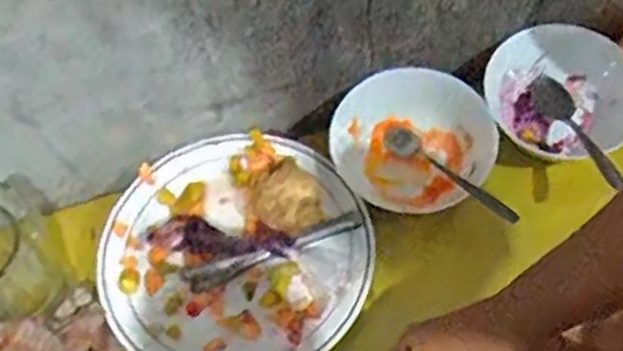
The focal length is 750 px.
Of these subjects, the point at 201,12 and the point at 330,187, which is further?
the point at 330,187

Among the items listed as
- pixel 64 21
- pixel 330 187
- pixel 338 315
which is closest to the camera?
pixel 64 21

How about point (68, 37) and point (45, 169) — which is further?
point (45, 169)

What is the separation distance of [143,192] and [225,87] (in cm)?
11.6

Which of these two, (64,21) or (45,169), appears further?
(45,169)

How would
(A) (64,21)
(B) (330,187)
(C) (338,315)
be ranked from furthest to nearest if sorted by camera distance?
(B) (330,187)
(C) (338,315)
(A) (64,21)

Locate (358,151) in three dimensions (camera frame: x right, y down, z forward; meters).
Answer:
(0.043, -0.022, 0.687)

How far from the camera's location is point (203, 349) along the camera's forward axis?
61.3 centimetres

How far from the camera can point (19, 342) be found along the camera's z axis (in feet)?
1.927

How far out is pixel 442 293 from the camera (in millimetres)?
678

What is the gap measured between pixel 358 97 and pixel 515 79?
6.31 inches

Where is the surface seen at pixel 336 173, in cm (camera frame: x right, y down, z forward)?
(2.3, -0.1, 66.7)

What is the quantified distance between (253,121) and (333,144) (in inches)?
2.94

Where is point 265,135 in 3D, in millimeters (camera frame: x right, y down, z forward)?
(-40, -35, 689)

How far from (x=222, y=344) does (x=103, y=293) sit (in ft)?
0.340

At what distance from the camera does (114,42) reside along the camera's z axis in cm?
55.6

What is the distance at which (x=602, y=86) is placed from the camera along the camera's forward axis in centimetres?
69.3

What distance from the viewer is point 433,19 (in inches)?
25.23

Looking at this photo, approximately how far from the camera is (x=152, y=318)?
2.028 feet

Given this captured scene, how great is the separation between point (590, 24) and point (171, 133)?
40.0cm

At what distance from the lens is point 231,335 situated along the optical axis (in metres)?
0.618

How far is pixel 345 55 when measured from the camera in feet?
2.125

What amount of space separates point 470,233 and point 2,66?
1.303 ft
